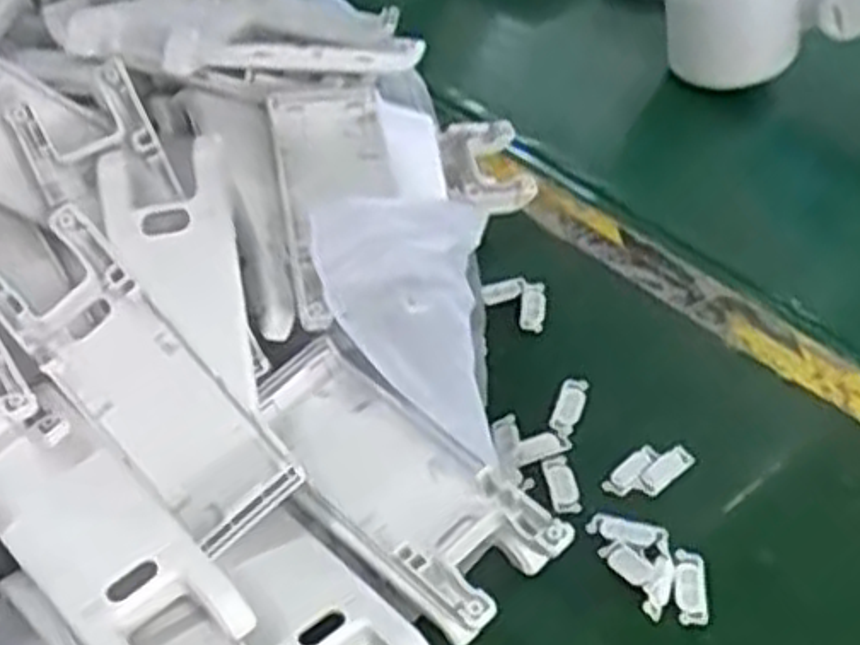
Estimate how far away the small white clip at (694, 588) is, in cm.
29.8
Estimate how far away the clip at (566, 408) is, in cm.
35.2
